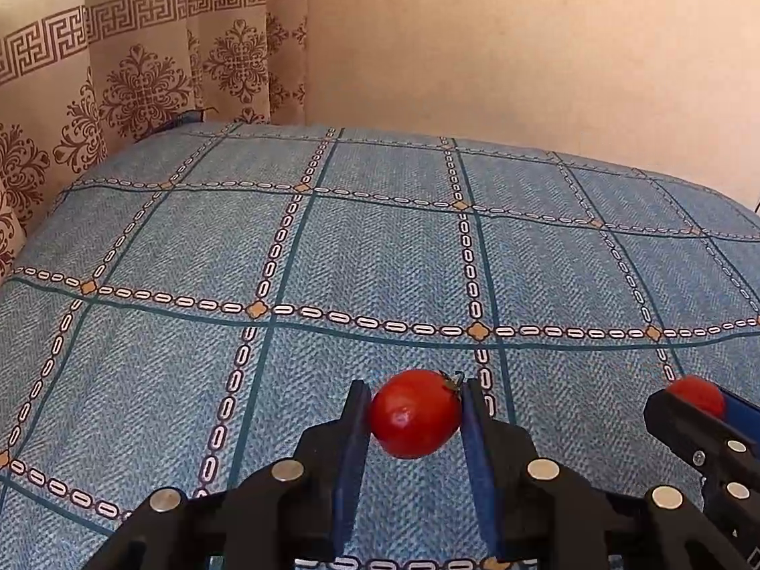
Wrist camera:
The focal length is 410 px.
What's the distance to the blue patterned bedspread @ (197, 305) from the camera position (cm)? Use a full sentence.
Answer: The blue patterned bedspread @ (197, 305) sits 21.7 centimeters from the camera.
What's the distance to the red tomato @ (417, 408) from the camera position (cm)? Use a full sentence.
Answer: The red tomato @ (417, 408) sits 10.8 centimeters from the camera.
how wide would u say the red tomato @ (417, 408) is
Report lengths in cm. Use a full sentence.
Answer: The red tomato @ (417, 408) is roughly 2.7 centimeters across.
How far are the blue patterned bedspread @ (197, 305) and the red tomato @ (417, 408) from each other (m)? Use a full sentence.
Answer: The direct distance between the blue patterned bedspread @ (197, 305) and the red tomato @ (417, 408) works out to 0.169 meters.
